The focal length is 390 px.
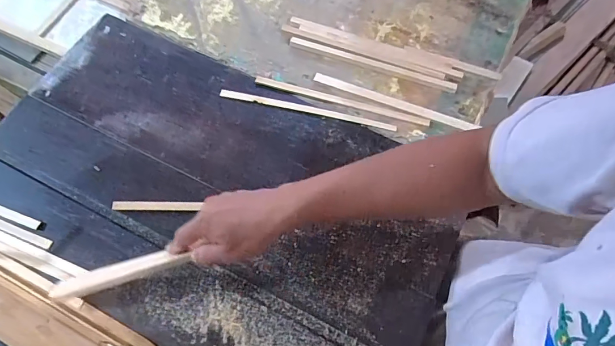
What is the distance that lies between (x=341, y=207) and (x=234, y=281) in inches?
9.00

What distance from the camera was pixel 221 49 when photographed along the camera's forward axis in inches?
29.23

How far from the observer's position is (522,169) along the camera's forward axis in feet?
1.128

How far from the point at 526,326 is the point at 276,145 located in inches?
16.91

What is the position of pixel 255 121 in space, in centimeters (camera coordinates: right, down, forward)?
(-8.9, -8.6, 67.2)

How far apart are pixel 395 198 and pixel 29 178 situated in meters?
0.580

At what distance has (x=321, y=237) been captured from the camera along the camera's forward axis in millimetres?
591

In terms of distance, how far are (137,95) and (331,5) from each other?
409 mm

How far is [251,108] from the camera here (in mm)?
689

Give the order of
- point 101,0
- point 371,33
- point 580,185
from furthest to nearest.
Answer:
point 101,0
point 371,33
point 580,185

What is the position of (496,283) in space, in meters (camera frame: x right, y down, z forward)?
(0.234, 0.138, 0.484)

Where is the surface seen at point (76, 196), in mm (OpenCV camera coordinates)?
(-364, 38, 609)

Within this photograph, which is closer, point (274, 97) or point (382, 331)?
point (382, 331)

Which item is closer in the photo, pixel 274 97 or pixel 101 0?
pixel 274 97

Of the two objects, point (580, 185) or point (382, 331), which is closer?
point (580, 185)

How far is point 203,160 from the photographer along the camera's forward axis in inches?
25.32

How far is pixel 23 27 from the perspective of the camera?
84.0 centimetres

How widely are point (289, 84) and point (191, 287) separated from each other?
38.4 centimetres

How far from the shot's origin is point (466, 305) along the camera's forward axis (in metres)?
0.513

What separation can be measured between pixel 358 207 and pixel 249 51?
0.443m

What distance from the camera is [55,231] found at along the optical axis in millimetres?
580

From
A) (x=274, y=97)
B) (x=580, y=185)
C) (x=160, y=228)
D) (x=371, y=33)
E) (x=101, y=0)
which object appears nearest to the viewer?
(x=580, y=185)

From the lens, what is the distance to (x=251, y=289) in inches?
21.90
